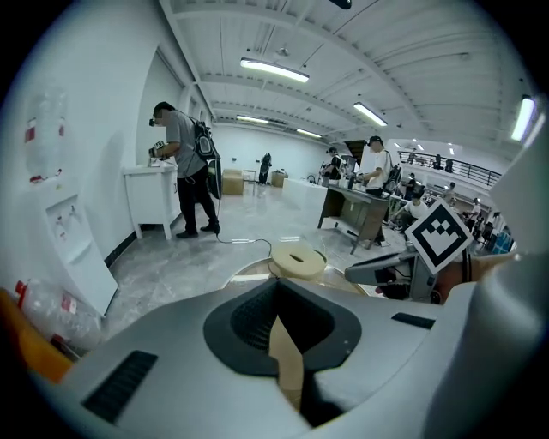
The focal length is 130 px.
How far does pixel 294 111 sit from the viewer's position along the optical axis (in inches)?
148.56

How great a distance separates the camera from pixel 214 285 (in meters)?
0.894

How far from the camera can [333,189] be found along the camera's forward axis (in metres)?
1.987

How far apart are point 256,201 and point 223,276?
2.389m

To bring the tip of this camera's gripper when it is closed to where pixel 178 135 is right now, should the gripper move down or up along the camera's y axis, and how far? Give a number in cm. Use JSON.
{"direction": "up", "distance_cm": 72.6}

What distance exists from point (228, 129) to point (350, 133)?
5101 mm

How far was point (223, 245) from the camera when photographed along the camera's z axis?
140.0cm

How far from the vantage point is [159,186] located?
104.9cm

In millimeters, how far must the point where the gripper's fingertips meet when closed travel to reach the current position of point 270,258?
548

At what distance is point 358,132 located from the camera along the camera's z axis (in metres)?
4.086

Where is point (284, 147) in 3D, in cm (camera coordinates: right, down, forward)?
(31.7, -309.3, 532.3)

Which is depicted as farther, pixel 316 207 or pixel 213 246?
pixel 316 207

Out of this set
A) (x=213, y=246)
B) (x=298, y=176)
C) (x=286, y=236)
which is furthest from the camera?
(x=298, y=176)

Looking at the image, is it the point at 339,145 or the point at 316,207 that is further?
the point at 339,145

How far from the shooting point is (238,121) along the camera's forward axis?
178.53 inches

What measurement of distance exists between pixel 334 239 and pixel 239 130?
5.432 meters

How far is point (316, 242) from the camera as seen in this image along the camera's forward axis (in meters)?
1.781

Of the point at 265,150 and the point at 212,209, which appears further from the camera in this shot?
the point at 265,150

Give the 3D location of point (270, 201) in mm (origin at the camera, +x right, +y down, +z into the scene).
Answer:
(-177, -424, 3472)

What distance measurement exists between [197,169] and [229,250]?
900 millimetres

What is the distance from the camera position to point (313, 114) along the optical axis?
3713 mm

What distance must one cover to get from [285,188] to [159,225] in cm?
346.1

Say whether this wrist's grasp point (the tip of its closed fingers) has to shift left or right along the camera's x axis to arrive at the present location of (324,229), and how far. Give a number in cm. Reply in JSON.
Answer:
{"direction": "right", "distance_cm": 84.4}

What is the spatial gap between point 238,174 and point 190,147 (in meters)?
2.836

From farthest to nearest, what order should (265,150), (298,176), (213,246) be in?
(298,176) → (265,150) → (213,246)

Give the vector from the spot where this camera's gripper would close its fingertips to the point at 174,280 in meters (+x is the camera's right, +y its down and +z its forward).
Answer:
(-0.845, 0.472, 0.719)

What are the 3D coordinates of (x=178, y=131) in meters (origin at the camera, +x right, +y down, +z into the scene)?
(-0.817, -0.709, 0.805)
